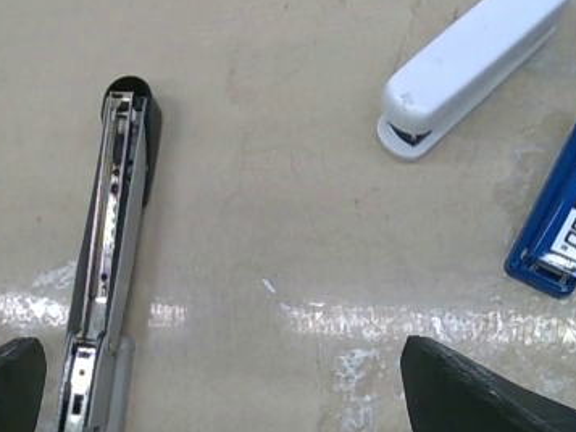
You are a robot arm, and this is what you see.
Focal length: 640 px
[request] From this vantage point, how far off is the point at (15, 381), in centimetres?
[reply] 12.2 cm
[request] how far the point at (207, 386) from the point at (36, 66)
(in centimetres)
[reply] 22.0 cm
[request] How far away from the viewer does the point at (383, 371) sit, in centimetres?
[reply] 31.2 cm
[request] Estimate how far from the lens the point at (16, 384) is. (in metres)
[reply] 0.123 m
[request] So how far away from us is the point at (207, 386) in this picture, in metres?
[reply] 0.319 m
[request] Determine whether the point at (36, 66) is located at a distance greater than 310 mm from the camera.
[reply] yes
